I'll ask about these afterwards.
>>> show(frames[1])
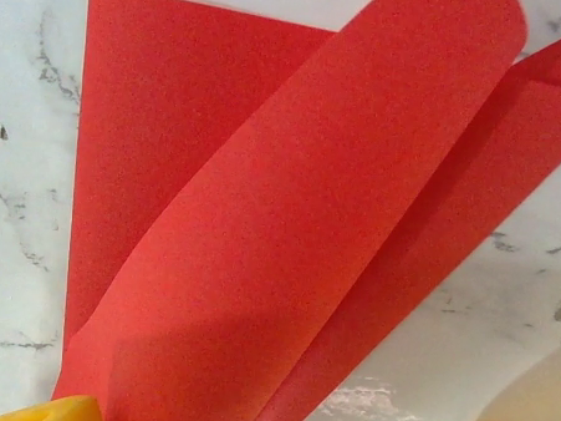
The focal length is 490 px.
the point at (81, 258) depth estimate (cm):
9.3
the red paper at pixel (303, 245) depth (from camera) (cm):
7.2
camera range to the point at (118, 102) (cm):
8.3
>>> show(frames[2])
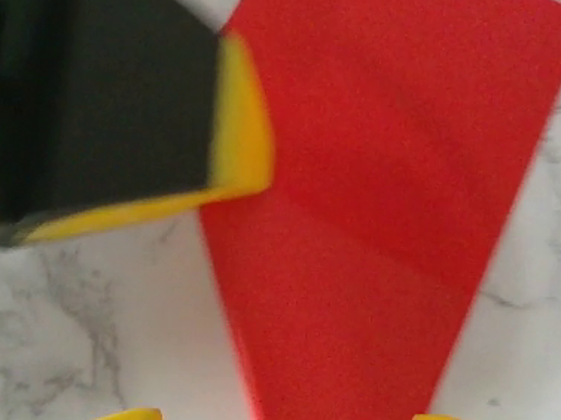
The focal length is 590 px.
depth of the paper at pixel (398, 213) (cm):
17.3
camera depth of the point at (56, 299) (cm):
18.4
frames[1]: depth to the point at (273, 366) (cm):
7.7
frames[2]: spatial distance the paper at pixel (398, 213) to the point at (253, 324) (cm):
5.3
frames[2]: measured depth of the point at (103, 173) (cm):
10.5
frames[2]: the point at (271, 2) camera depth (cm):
20.4
